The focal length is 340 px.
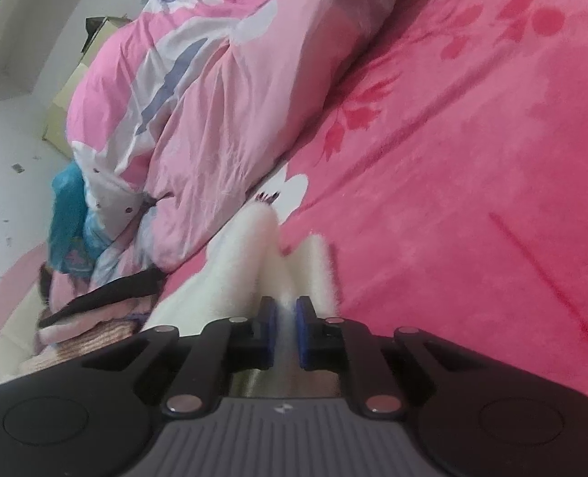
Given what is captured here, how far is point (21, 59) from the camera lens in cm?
199.2

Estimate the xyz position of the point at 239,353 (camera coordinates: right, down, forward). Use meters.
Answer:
(-0.016, 0.033, 0.093)

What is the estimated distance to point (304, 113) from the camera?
445 mm

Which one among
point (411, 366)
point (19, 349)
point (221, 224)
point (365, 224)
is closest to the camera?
point (411, 366)

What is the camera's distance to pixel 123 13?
6.489ft

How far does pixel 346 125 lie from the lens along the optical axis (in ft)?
1.230

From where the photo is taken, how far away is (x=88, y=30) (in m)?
1.689

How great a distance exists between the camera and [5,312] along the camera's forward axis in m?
1.108

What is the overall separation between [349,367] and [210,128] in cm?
51.2

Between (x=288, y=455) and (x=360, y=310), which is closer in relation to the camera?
(x=288, y=455)

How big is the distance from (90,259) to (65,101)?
183.9 centimetres

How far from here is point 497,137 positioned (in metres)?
0.148

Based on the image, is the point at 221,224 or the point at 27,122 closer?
the point at 221,224

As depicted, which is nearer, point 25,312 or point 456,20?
point 456,20

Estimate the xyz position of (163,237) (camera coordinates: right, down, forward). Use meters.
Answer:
(-0.266, -0.001, 0.652)

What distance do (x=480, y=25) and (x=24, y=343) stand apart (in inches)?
68.24

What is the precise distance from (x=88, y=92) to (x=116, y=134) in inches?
6.07

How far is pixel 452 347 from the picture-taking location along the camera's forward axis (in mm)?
77

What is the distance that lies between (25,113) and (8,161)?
2.337 feet

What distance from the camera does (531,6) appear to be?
0.174m

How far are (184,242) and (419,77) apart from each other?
482mm

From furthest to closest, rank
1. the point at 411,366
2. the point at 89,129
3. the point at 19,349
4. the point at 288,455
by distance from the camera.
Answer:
1. the point at 19,349
2. the point at 89,129
3. the point at 411,366
4. the point at 288,455

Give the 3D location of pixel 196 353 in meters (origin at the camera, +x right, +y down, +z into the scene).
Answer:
(-0.024, 0.029, 0.077)
